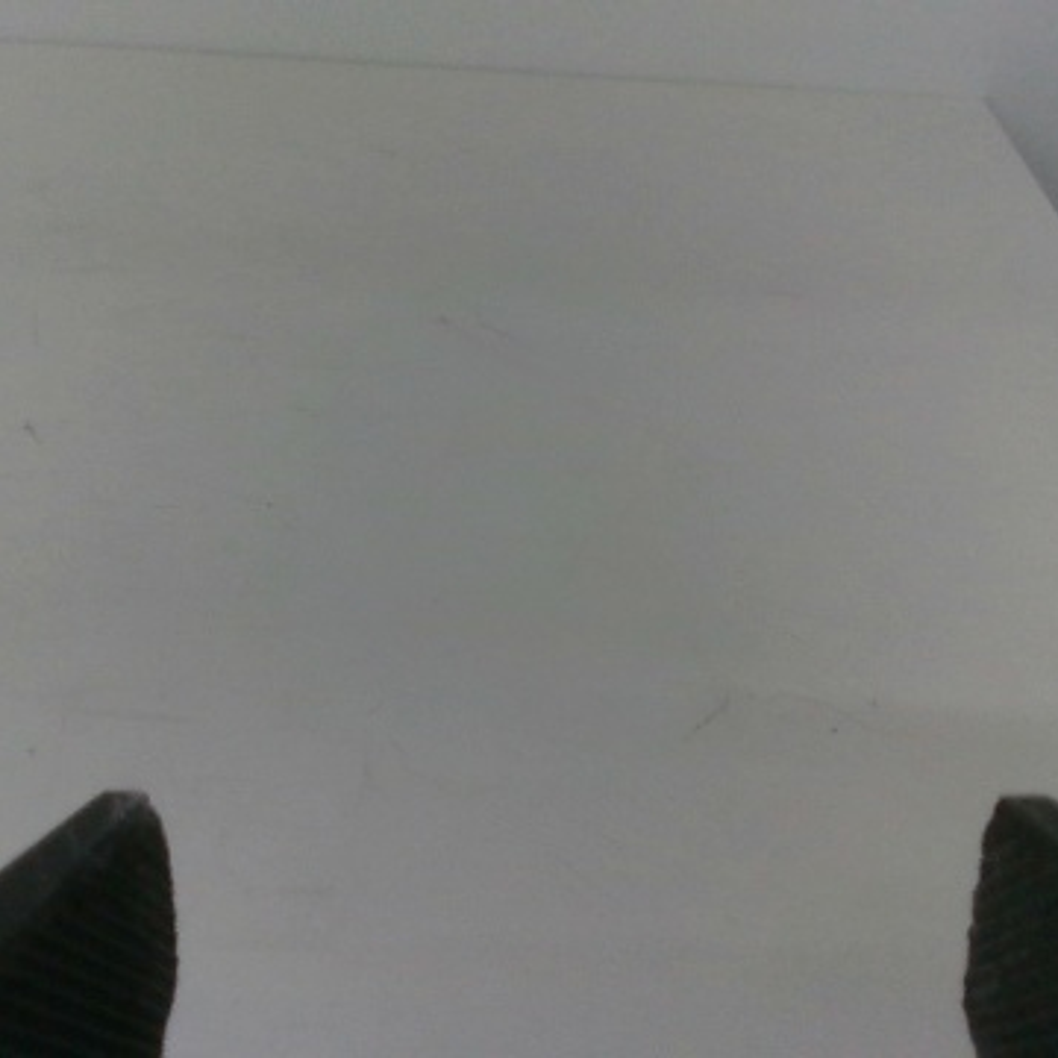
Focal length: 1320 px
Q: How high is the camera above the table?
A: 220 millimeters
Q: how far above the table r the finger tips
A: 120 millimeters
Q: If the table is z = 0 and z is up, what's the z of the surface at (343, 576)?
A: 0 millimeters
